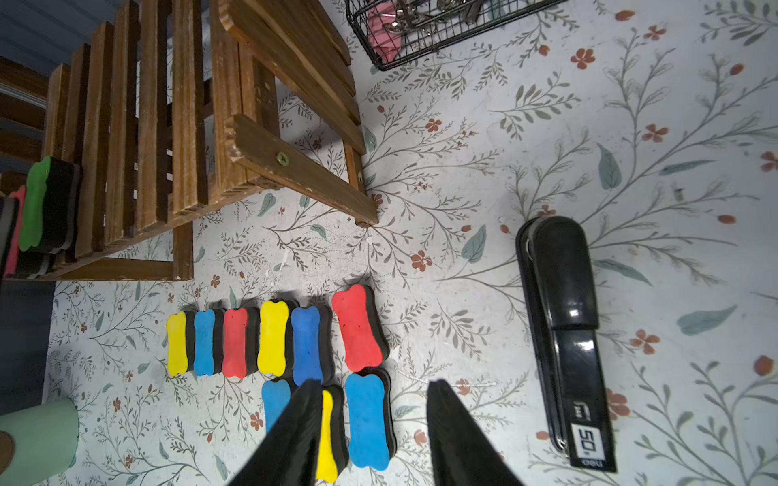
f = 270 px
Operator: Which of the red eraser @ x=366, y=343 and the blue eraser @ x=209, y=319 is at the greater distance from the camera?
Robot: The more distant is the blue eraser.
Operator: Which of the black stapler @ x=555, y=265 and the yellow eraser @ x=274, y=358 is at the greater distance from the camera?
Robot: The more distant is the yellow eraser.
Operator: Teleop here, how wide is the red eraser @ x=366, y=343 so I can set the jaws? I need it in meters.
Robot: I'd put it at 0.038 m.
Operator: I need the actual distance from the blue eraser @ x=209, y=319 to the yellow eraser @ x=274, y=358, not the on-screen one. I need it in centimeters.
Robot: They're about 11.3 cm apart.
